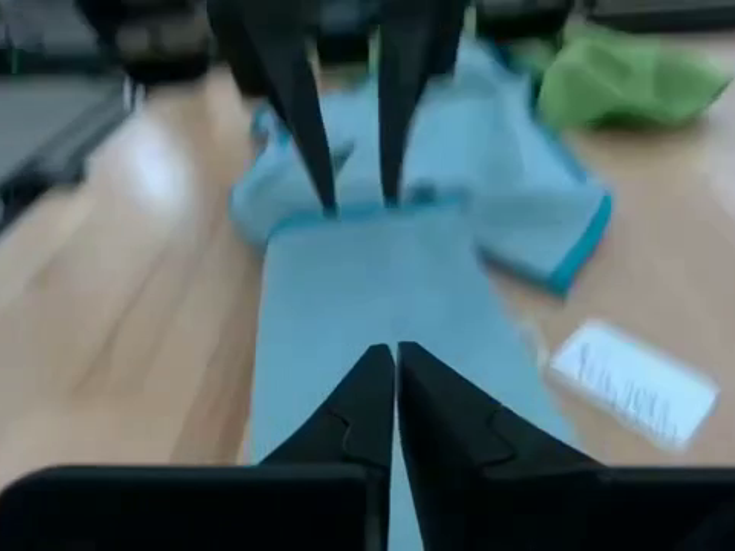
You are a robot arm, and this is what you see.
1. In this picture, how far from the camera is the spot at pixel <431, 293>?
Approx. 8.5 in.
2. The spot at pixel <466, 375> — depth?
Approx. 7.3 in.
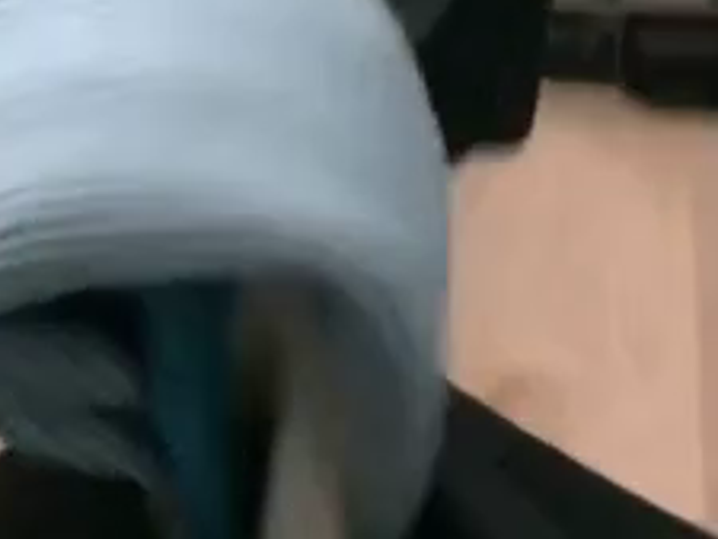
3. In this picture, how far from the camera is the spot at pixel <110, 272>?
Approx. 2.4 in.
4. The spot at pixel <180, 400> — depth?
Approx. 2.9 in.
